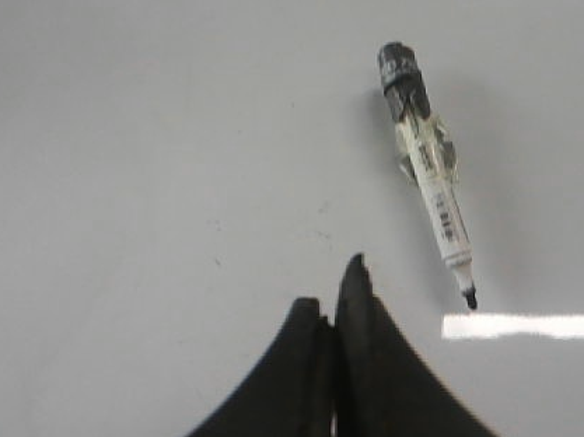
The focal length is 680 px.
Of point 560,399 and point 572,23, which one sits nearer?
point 560,399

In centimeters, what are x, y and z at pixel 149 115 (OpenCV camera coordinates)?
(-7.9, -5.7, 38.6)

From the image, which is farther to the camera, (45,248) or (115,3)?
(115,3)

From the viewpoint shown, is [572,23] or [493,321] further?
[572,23]

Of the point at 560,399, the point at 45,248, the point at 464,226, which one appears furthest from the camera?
the point at 45,248

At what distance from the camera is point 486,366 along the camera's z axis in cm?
33.2

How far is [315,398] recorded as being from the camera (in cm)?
9.2

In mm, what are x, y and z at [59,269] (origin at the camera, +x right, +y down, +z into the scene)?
(-121, 26, 373)

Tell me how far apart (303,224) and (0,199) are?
165mm

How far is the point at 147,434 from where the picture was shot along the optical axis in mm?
349

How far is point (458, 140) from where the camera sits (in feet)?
1.180

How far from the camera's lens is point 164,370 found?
0.355m

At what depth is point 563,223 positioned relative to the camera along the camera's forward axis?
34.2cm

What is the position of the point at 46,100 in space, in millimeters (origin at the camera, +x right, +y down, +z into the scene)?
(-137, -67, 396)

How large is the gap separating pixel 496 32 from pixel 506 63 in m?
0.019

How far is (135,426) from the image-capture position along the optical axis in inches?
13.80

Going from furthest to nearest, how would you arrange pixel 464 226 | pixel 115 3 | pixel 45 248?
pixel 115 3, pixel 45 248, pixel 464 226

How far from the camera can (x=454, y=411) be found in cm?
8.5

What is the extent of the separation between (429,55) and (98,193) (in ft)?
0.641

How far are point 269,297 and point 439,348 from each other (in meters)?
0.089

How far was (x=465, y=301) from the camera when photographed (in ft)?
1.117

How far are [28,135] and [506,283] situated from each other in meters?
0.270

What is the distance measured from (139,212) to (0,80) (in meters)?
0.115
